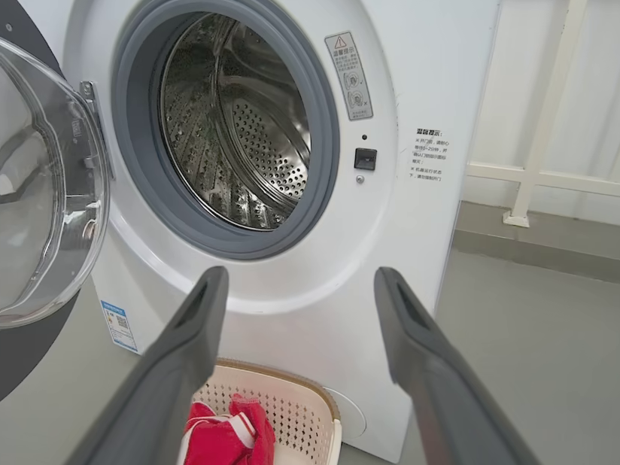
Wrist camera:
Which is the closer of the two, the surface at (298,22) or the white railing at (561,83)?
surface at (298,22)

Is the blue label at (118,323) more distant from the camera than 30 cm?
yes

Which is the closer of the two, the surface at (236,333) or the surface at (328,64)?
surface at (328,64)

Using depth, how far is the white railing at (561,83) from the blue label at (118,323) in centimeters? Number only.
125.1

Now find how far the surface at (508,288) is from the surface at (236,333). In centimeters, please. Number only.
78.1

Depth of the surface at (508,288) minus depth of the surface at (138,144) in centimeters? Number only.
47.8

